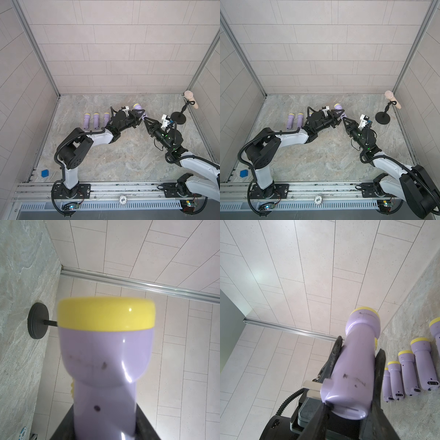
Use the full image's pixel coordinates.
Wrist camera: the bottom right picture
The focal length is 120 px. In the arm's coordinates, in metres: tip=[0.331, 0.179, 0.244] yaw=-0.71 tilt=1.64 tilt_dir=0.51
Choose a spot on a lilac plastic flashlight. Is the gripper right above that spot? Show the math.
Lilac plastic flashlight: pixel (353, 365)
Going straight down, the gripper lands at: (356, 409)
Offset right in the image ≈ 0.024 m, ignoring height (the point only appears left of the landing spot because of the viewpoint)
Offset up in the image ≈ 0.023 m
Image right, in the arm's axes = (cos(yaw), sin(yaw)) = (cos(-0.71), sin(-0.71)) = (0.758, -0.652)
Image up, in the arm's axes = (-sin(yaw), cos(yaw)) = (0.652, 0.758)
Move = offset right × image right + offset up × image up = 0.024 × (0.758, -0.652) + 0.023 × (0.652, 0.758) = (0.033, 0.002) m
New position = tip + move = (0.331, 0.179) + (0.033, 0.002) = (0.364, 0.181) m
Length of the move = √(0.033² + 0.002²) = 0.033 m
Lined up (within 0.02 m)? 0.033 ≥ 0.02, so no
